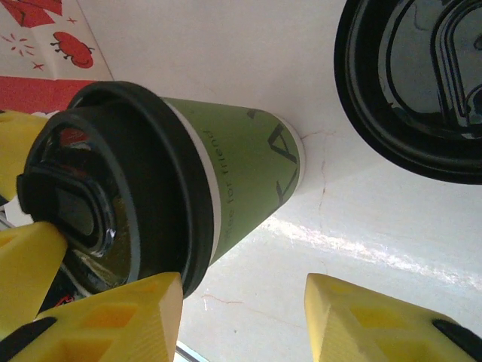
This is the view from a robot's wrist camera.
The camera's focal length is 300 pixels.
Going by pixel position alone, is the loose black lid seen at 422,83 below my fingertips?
No.
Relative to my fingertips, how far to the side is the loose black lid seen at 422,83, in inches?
Maybe 2.7 inches right.
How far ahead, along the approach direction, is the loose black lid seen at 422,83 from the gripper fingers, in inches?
2.0 inches.
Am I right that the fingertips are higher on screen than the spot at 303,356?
Yes.
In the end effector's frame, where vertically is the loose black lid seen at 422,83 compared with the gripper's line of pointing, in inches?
Just 2.2 inches up.
